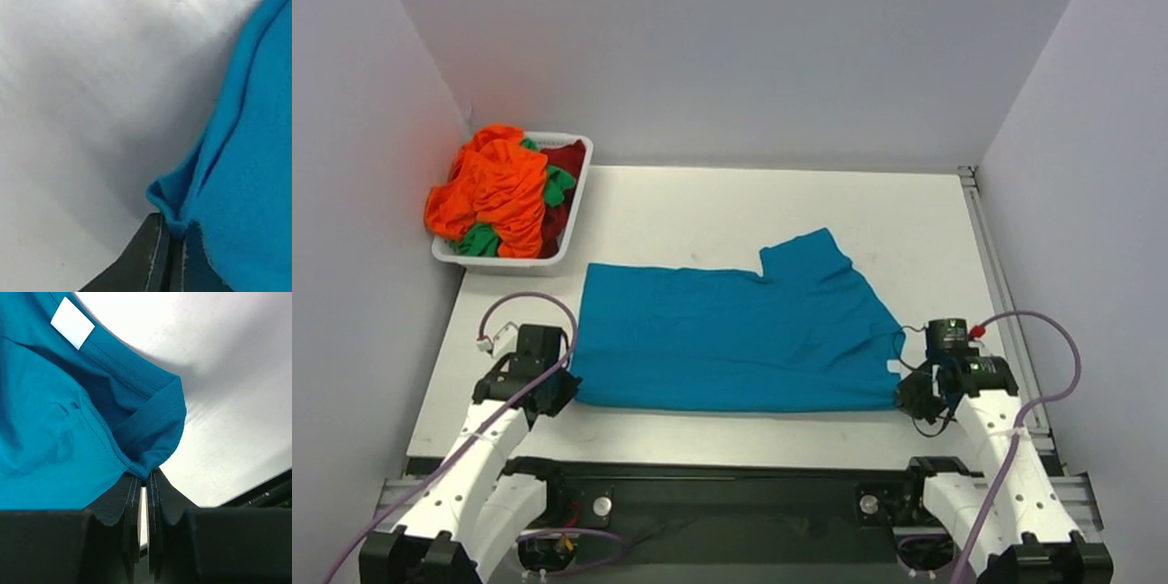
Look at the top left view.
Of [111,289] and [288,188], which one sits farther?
[288,188]

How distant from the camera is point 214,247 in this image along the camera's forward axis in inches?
7.26

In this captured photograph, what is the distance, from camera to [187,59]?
16.5 centimetres

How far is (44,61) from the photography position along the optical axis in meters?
0.158

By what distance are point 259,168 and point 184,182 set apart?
26mm

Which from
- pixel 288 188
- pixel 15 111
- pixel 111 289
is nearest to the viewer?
pixel 111 289

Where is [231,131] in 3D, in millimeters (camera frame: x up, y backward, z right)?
(5, -174, 28)

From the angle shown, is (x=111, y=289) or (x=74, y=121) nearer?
(x=111, y=289)

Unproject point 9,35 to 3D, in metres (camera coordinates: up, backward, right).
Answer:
(0.030, -0.154, -0.037)

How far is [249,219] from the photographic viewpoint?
0.600ft

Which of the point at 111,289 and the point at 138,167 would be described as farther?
the point at 138,167

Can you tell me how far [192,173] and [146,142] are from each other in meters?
0.018

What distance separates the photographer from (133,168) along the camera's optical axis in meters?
0.174

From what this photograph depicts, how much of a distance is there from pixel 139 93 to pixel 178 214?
4.1 cm

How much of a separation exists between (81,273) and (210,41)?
0.087m

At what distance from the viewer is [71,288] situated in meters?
0.185

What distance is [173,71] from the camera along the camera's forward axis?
165mm

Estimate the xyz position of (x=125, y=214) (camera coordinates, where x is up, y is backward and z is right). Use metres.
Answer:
(-0.022, -0.179, -0.006)

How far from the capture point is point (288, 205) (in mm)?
184

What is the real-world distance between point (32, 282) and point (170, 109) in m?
0.073

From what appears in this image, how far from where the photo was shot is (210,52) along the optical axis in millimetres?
165

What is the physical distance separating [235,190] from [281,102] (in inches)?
1.28

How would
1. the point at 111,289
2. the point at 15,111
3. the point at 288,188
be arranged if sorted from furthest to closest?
the point at 288,188
the point at 15,111
the point at 111,289
